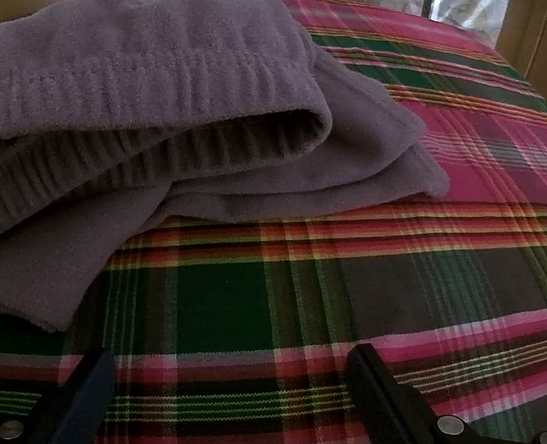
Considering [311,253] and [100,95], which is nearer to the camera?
[100,95]

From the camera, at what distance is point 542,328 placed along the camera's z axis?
0.135 metres

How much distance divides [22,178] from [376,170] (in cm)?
14.7

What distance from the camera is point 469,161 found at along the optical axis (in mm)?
211

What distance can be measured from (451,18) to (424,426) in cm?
186.0

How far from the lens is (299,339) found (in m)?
0.127

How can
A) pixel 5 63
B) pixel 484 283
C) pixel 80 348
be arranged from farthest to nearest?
pixel 484 283, pixel 80 348, pixel 5 63

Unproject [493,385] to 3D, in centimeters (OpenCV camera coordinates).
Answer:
(8.8, 6.0, 11.7)

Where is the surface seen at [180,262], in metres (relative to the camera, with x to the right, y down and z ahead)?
(-0.037, 0.016, 0.145)

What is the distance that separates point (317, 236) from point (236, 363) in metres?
0.065

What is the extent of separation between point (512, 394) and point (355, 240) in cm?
9.5

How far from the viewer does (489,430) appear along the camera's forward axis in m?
0.105

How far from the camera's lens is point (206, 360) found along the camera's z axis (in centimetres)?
11.9

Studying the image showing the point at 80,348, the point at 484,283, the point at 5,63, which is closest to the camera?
the point at 5,63

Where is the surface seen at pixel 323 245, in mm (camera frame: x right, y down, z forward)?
(21, 10, 156)

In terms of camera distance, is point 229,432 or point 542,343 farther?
point 542,343

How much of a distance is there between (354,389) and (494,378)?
0.212ft

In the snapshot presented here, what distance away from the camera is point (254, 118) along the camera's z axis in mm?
137

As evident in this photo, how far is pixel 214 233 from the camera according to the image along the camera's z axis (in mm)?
156

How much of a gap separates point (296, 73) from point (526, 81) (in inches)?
15.75

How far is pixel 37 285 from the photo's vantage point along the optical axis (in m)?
0.107

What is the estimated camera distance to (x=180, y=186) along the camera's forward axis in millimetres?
148

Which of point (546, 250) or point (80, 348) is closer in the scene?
point (80, 348)
